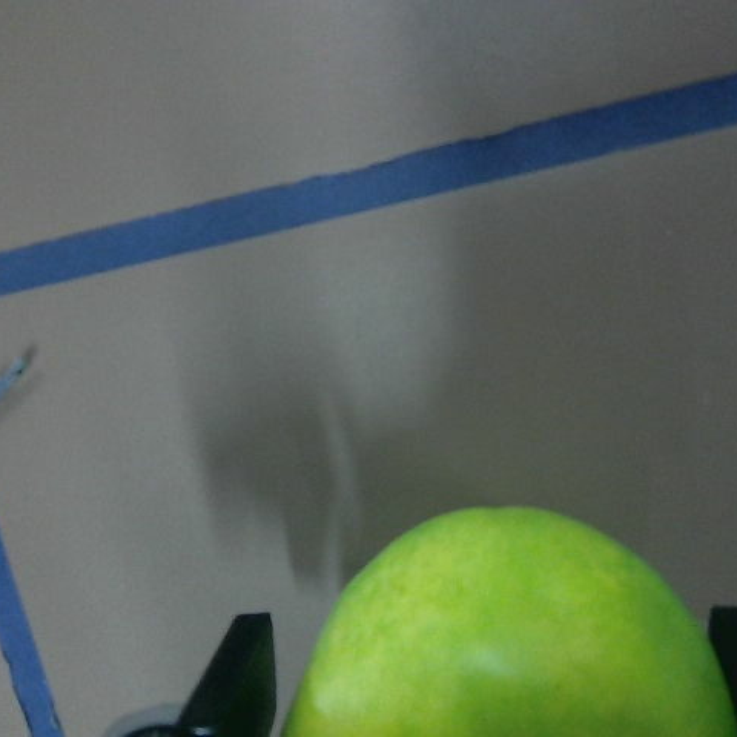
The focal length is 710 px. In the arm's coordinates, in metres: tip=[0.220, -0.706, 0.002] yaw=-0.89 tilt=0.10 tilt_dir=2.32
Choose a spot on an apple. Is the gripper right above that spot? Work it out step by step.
Apple: pixel (499, 621)
Going straight down, the gripper lands at: (486, 626)
Offset right in the picture: about 0.004 m
Offset up in the picture: about 0.017 m
Picture right, in the arm's axes = (cos(yaw), sin(yaw)) = (cos(-0.89), sin(-0.89)) = (0.629, -0.777)
Picture up, in the arm's axes = (-sin(yaw), cos(yaw)) = (0.777, 0.629)
Move = offset right * picture right + offset up * picture up = 0.004 * (0.629, -0.777) + 0.017 * (0.777, 0.629) = (0.016, 0.008) m
Target = tip + move = (0.220, -0.706) + (0.016, 0.008) = (0.236, -0.698) m
Length of the move = sqrt(0.016^2 + 0.008^2) = 0.018 m
Lined up (within 0.02 m)? 0.018 < 0.02, so yes
